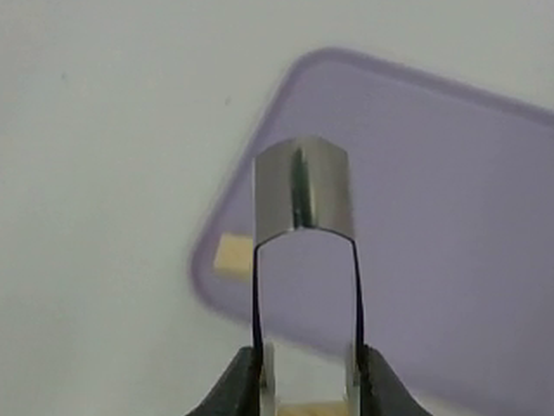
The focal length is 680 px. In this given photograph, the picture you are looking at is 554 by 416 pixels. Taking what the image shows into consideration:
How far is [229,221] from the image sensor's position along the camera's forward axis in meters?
0.461

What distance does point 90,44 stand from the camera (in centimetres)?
55.1

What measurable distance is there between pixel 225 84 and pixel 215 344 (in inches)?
7.97

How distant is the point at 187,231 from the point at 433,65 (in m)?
0.221

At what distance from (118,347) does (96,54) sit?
0.792 feet

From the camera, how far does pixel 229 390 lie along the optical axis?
0.391 feet

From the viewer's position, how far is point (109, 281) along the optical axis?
0.449 m

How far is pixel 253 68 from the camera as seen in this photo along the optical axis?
525 mm

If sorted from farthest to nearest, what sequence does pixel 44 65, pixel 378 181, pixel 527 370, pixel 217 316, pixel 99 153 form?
pixel 44 65 → pixel 99 153 → pixel 378 181 → pixel 217 316 → pixel 527 370

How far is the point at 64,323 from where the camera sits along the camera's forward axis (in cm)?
43.8

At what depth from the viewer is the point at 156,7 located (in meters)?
0.565

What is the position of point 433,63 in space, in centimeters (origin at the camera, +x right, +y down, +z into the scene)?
(11.8, -10.7, 51.1)

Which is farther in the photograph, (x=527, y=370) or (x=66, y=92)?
(x=66, y=92)

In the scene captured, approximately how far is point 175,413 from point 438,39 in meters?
0.334

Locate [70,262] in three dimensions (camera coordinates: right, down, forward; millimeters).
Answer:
(-138, 37, 459)

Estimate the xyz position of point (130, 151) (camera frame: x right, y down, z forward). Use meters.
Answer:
(-0.104, -0.039, 0.499)

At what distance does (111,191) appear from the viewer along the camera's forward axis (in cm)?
48.4

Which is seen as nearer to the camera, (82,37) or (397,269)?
(397,269)

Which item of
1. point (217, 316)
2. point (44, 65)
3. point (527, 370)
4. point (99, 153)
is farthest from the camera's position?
point (44, 65)

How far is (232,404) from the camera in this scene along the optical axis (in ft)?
0.363

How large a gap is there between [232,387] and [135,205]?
1.208 ft

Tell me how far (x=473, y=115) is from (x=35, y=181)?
315 mm

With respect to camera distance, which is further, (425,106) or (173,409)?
(425,106)
